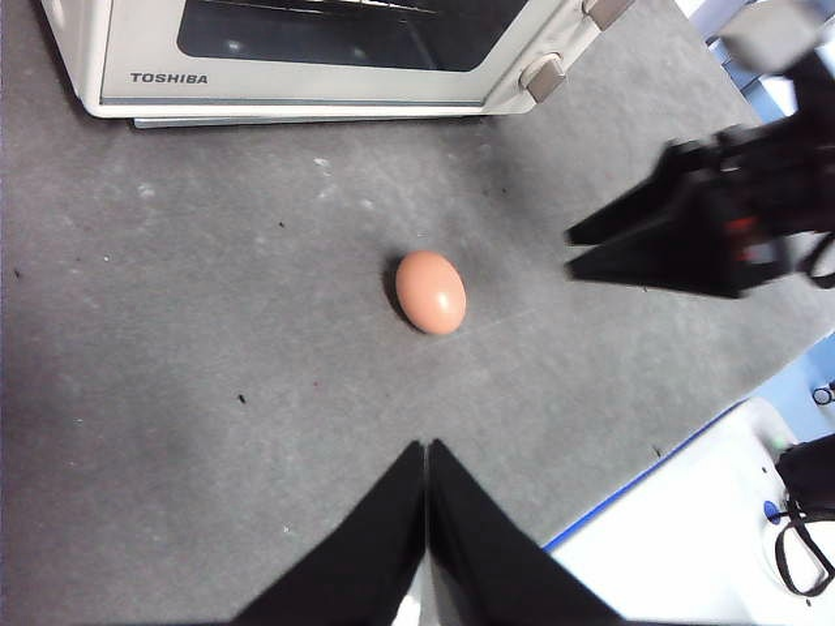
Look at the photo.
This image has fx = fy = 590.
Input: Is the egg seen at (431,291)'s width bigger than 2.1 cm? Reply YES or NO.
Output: YES
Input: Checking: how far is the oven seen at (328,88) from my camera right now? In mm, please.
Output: 388
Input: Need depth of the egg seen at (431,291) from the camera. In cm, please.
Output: 37.8
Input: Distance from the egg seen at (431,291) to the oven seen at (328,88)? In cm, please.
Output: 15.0
